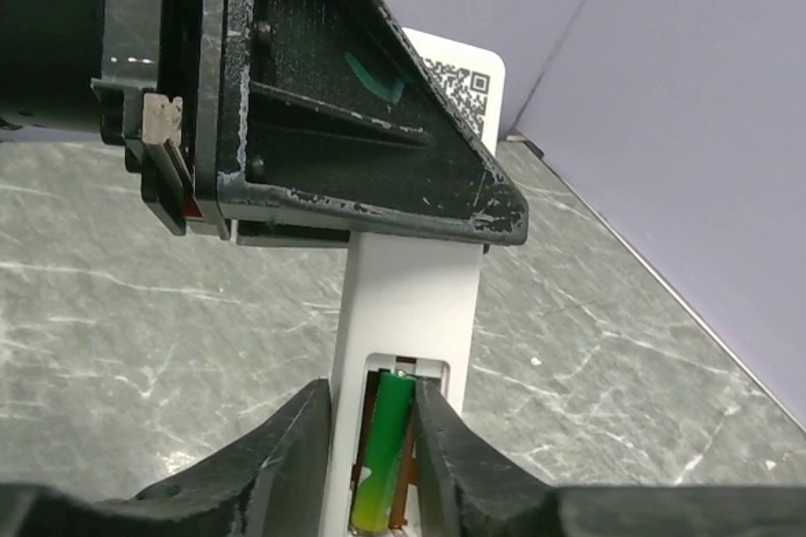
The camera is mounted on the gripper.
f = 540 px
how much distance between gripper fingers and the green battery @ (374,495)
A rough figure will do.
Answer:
3 centimeters in a straight line.
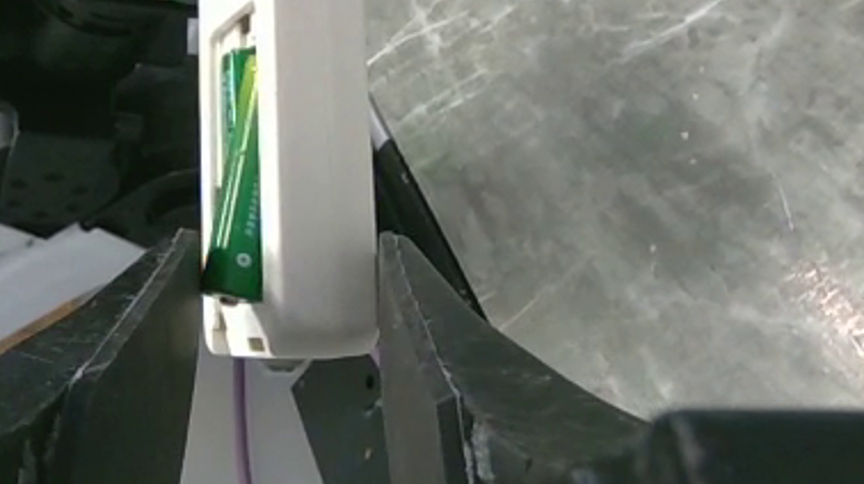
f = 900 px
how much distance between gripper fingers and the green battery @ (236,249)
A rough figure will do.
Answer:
1 centimeter in a straight line.
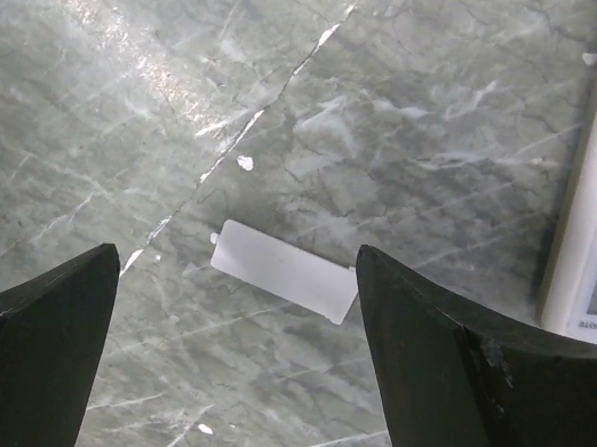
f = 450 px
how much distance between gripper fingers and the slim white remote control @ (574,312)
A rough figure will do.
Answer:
11 centimeters in a straight line.
